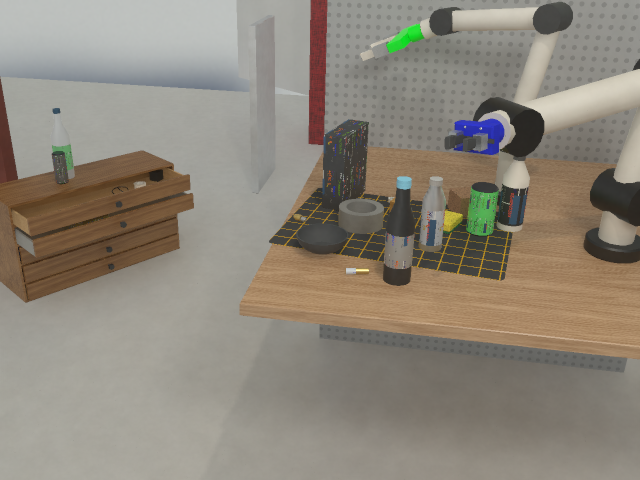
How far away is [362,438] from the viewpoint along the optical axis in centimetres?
220.6

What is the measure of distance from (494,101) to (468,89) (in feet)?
2.516

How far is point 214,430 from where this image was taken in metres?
2.225

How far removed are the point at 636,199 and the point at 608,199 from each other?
0.062m

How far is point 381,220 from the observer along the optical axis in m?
1.732

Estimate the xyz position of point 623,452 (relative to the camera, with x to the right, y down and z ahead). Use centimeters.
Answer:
(94.9, 66.4, 217.3)

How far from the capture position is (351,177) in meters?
1.852

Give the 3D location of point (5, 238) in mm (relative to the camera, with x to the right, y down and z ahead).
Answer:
(-1293, -6, 2857)

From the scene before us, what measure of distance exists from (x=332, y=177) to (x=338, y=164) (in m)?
0.041

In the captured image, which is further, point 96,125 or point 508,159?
point 96,125

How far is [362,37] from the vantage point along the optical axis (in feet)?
7.255

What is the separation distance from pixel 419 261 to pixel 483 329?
29.4 centimetres

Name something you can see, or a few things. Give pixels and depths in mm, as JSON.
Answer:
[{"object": "bowl", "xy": [322, 237], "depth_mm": 1665}, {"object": "bottle", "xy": [399, 236], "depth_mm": 1431}]

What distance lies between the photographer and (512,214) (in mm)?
1726

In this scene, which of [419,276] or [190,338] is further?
[190,338]

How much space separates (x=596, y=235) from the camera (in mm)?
1652

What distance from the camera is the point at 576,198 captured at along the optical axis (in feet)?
6.437

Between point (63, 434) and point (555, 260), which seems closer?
point (555, 260)
